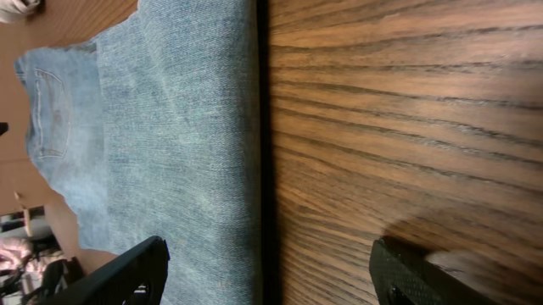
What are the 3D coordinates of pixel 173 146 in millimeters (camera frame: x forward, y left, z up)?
(147, 51, 3)

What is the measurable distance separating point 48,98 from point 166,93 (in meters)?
0.404

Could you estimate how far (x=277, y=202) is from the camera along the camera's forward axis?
0.428ft

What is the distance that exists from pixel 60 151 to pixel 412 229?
1.515 feet

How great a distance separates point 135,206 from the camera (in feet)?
0.627

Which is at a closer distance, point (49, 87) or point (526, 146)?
point (526, 146)

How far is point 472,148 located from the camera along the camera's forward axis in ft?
0.247

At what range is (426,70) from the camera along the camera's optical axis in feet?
0.265

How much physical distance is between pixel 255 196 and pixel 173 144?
0.184ft

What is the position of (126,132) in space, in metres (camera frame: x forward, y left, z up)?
(0.188, 0.097, 0.013)

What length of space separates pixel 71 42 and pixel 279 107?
0.379m

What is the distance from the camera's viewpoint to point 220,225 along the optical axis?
0.123m

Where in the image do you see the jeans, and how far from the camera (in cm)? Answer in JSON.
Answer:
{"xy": [177, 145], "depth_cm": 14.3}

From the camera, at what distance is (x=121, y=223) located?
0.209m

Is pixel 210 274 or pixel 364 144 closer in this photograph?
pixel 364 144

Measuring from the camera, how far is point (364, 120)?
0.096 m

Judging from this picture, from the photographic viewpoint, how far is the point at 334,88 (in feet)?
0.336

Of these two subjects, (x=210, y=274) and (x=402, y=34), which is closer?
(x=402, y=34)
